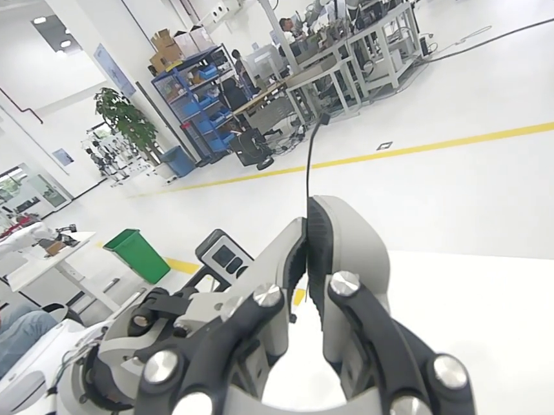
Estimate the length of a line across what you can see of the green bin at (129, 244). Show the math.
True size: about 49.4 cm
Opposite edges: (117, 236), (166, 274)
Size in the image = sqrt((166 - 117)^2 + (274 - 236)^2) = 62 px
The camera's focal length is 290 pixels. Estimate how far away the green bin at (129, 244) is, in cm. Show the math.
Distance from the camera = focal length * true size / size in the image = 290 * 49.4 / 62 = 231.1 cm
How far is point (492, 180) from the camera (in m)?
1.645
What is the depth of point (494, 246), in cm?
130.1
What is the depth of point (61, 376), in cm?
19.9
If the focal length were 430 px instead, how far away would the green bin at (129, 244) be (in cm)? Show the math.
Distance from the camera = focal length * true size / size in the image = 430 * 49.4 / 62 = 342.6 cm
